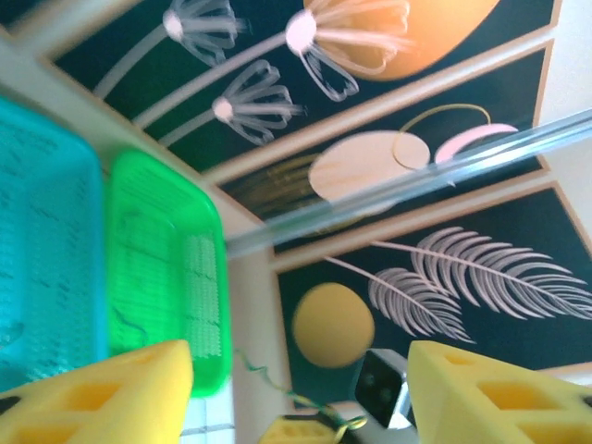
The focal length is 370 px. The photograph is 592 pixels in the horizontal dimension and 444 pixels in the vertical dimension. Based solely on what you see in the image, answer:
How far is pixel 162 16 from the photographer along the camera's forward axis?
1.419ft

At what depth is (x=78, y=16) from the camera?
1.376ft

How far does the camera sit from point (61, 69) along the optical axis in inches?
18.67

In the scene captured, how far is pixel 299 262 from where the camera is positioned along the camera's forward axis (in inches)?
34.92

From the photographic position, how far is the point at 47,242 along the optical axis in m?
0.47

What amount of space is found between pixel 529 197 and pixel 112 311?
2.545ft

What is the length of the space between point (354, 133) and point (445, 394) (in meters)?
0.63

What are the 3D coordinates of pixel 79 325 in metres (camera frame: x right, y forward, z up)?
(-0.253, 0.426, -0.119)

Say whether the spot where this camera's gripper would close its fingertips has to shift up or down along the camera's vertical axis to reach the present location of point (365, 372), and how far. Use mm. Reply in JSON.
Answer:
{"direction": "down", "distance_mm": 72}

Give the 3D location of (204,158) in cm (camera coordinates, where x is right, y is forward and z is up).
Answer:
(-16.4, 67.1, 12.0)

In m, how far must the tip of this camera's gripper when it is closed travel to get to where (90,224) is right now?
0.45

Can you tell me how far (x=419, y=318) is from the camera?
72.0 cm

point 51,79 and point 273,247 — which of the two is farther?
point 273,247

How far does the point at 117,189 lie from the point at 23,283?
0.552ft

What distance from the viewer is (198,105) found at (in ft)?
1.84

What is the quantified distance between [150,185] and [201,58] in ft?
0.85

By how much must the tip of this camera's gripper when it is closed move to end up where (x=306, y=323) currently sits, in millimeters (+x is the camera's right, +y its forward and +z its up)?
(26, 728, -188)

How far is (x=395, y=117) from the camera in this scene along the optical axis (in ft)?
2.11

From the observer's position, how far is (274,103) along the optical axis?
57.8 centimetres

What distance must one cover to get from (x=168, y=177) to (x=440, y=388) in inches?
25.27

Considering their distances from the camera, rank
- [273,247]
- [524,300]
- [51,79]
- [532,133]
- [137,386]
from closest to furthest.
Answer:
[137,386], [51,79], [524,300], [532,133], [273,247]

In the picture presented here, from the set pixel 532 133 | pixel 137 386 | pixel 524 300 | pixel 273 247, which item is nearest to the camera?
pixel 137 386

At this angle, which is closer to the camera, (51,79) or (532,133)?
(51,79)

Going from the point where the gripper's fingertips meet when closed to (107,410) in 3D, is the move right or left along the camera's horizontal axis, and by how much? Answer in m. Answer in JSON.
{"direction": "left", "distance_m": 0.033}

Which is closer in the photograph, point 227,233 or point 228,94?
point 228,94

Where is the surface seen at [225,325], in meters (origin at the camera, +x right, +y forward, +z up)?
(-0.124, 0.659, -0.182)

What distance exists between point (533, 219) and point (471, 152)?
178 mm
